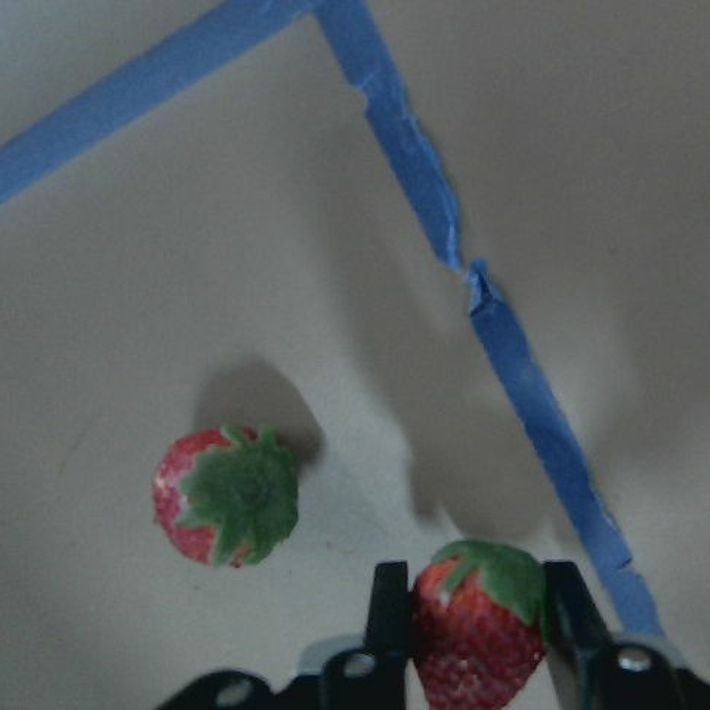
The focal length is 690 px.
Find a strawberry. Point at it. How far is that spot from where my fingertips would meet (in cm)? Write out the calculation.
Where the fingertips would meet: pixel (475, 604), depth ≈ 16.0 cm
Strawberry: pixel (222, 481), depth ≈ 15.0 cm
Ahead = object depth - fingertip depth = 15.0 - 16.0 = -1.0 cm
Right of the fingertips ≈ -5.6 cm
Down from the fingertips ≈ -3.1 cm
Straight-line distance = sqrt(ahead^2 + right^2 + down^2) = sqrt((-1.0)^2 + (-5.6)^2 + (-3.1)^2) = 6.5 cm
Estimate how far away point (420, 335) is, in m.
0.152
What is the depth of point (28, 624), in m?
0.201
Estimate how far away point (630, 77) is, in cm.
12.9
